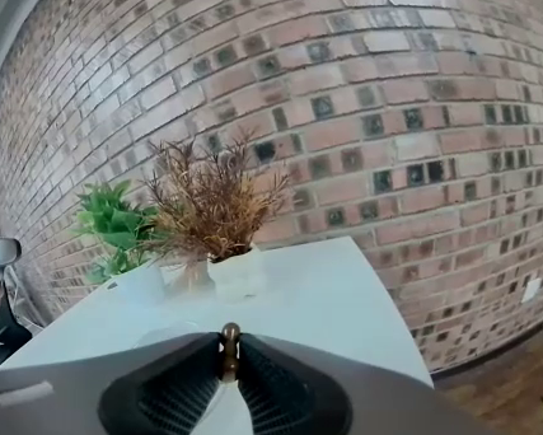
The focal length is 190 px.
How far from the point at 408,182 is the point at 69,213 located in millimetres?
1135

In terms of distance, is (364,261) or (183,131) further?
(183,131)

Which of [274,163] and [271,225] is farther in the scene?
[271,225]

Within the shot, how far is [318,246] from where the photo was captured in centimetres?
44.3

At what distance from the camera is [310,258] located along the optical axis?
397 millimetres

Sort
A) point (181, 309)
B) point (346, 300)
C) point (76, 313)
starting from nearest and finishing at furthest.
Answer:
point (346, 300) < point (181, 309) < point (76, 313)

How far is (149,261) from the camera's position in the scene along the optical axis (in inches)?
12.44

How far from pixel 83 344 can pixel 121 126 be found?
1.853 ft

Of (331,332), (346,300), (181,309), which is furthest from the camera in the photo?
(181,309)

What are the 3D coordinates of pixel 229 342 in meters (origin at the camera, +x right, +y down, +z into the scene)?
(-0.022, 0.073, 0.096)

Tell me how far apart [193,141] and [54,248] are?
1008mm

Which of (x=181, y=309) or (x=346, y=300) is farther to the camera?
(x=181, y=309)

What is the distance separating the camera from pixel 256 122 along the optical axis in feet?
1.336

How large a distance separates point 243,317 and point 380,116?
0.469 meters

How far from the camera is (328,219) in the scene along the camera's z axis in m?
0.449

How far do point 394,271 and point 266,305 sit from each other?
378 millimetres

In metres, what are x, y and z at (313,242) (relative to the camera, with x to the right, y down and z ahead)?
(0.102, 0.058, 0.468)

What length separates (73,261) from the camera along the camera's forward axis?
0.606 meters

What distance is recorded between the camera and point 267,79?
37.8cm

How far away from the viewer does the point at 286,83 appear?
0.378 metres

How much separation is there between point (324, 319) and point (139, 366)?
0.234m

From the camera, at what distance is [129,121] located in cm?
42.2

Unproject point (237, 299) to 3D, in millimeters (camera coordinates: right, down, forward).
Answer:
(-55, 139, 304)
